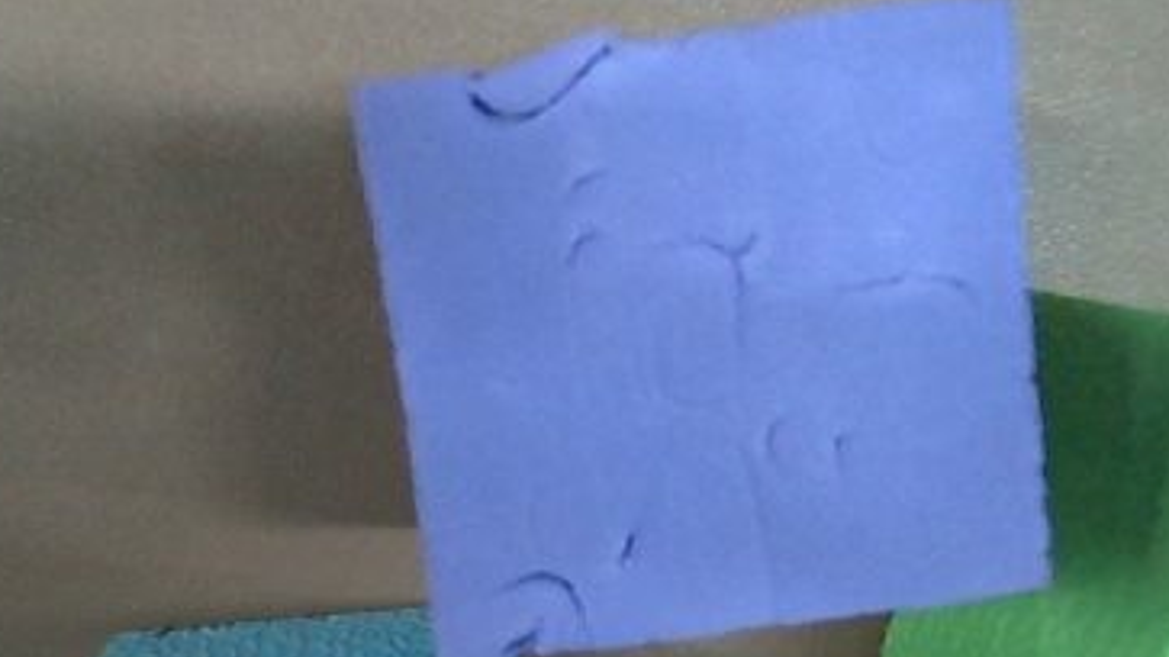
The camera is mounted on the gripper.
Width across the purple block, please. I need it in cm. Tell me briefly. Probably around 6.1 cm.
